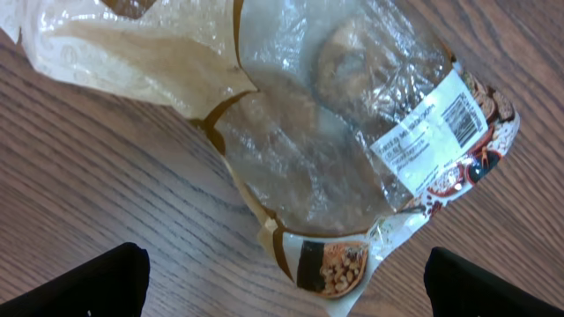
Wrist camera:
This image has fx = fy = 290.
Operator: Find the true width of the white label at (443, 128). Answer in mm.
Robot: 48 millimetres
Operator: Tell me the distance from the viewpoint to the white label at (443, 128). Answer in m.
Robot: 0.127 metres
